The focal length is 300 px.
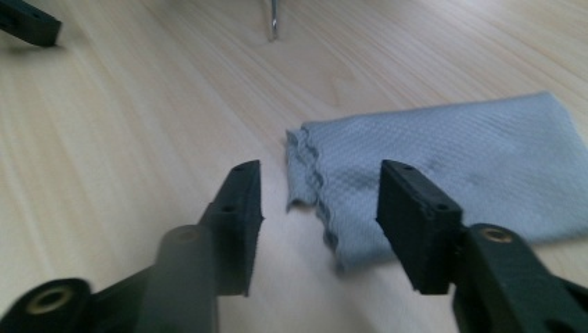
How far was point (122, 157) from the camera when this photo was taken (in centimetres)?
14.9

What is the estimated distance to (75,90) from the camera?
0.17 m

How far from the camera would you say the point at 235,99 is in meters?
0.17

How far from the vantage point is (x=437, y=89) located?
0.17 meters

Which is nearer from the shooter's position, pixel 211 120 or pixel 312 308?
pixel 312 308

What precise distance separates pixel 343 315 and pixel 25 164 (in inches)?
6.48

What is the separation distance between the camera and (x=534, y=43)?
0.19m

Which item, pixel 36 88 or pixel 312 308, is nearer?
pixel 312 308

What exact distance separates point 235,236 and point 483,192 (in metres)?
0.12

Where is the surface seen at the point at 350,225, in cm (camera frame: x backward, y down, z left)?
(-13.3, 2.6, -2.5)

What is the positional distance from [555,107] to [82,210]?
0.813ft

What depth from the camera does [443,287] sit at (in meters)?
0.07

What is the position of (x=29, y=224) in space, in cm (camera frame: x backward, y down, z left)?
(-13.2, 2.6, 11.6)

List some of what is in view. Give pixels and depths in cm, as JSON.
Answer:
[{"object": "folded grey woven cloth", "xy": [450, 167], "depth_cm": 14.7}]

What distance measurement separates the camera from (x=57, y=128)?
15.8cm

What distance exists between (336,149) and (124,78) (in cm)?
13.1

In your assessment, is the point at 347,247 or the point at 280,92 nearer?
the point at 347,247

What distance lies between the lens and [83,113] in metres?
0.16
